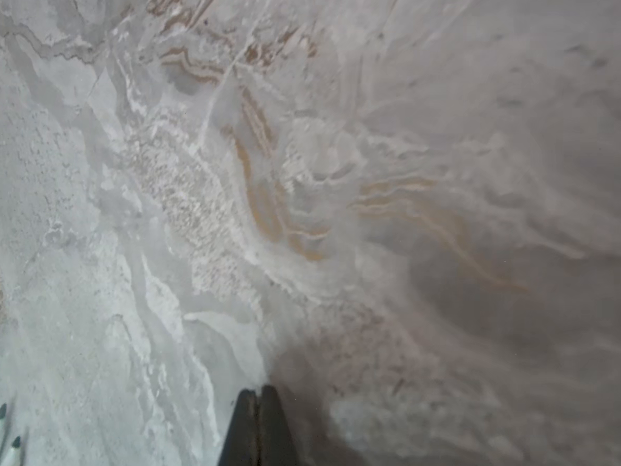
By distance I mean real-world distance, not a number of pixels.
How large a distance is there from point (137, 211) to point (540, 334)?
0.125 m

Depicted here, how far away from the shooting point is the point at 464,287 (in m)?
0.082

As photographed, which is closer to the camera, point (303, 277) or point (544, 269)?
point (544, 269)

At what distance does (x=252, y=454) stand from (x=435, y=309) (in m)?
0.048

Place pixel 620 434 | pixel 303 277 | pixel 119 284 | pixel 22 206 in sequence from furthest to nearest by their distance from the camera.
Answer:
pixel 22 206 > pixel 119 284 > pixel 303 277 > pixel 620 434

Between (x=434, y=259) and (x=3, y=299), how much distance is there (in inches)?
8.51

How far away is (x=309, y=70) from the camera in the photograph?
0.326 feet

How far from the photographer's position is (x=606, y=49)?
74 millimetres

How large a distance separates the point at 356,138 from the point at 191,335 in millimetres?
78

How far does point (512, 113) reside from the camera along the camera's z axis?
8.0 centimetres

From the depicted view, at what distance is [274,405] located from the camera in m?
0.086

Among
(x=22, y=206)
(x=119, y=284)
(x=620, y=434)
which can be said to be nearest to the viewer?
(x=620, y=434)

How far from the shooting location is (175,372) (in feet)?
0.379

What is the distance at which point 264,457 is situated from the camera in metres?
0.071

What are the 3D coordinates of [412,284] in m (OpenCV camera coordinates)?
(0.022, 0.011, 0.086)

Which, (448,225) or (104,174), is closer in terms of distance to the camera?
(448,225)

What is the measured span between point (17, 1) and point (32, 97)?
0.245 feet

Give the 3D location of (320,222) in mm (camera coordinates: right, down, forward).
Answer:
(2, -3, 96)

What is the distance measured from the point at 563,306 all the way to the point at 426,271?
2.4 centimetres

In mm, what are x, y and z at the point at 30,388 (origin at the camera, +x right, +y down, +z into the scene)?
(-136, 71, 155)

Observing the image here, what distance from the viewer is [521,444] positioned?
7.7cm

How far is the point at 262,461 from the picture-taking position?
0.231ft

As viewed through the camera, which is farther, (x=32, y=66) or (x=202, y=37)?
(x=32, y=66)
